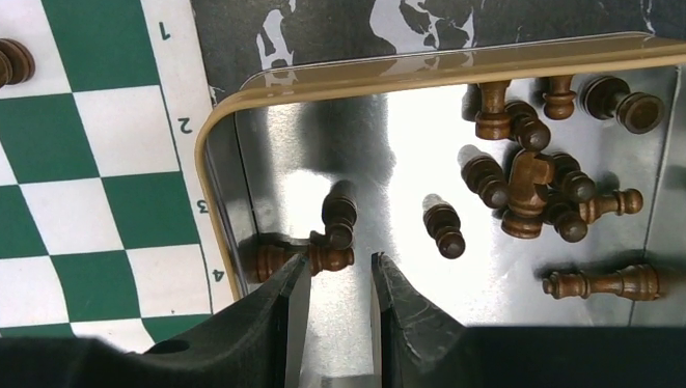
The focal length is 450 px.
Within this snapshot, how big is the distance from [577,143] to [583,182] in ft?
0.09

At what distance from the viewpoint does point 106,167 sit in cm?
19.9

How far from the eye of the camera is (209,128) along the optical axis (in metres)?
0.14

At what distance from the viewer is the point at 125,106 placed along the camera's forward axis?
189mm

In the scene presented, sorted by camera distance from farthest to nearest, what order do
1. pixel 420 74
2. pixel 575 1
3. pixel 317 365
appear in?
pixel 317 365 > pixel 575 1 > pixel 420 74

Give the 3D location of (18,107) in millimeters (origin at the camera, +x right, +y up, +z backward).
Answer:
(-133, 35, -189)

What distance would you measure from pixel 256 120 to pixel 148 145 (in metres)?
0.05

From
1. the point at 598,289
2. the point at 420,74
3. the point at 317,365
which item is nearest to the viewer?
the point at 420,74

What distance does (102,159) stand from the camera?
0.649 feet

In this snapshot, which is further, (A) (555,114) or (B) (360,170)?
(B) (360,170)

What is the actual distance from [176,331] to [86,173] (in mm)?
90

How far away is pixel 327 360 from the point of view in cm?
23.9

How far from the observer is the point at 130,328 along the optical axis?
0.23 meters

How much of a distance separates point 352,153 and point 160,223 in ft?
0.31

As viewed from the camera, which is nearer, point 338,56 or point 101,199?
point 338,56

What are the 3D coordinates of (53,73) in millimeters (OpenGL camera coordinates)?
(-115, 48, -184)

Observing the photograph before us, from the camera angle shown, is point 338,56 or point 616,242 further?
point 616,242

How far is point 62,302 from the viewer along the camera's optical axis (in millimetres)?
228

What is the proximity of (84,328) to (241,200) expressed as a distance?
0.12m

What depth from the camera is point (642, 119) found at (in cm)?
15.3

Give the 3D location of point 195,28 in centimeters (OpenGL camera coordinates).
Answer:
(-5.6, 6.3, -17.7)

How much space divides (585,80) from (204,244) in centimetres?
18.1

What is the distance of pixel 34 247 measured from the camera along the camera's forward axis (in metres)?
0.22
